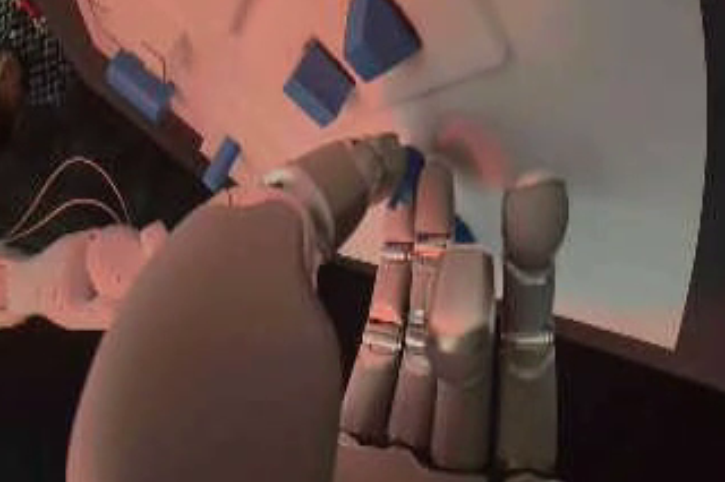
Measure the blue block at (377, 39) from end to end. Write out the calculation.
Real size: about 2.0 cm
Opposite edges: (351, 3), (395, 64)
Size in pixels = sqrt((395 - 351)^2 + (64 - 3)^2) = 75 px
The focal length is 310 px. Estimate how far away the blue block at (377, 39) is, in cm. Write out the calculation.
Distance from the camera = focal length * real size / size in pixels = 310 * 2.0 / 75 = 8.3 cm
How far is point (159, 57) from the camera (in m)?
0.16
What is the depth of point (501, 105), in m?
0.09
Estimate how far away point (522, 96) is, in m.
0.08
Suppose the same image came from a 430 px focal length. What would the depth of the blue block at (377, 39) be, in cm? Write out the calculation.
Distance from the camera = focal length * real size / size in pixels = 430 * 2.0 / 75 = 11.5 cm
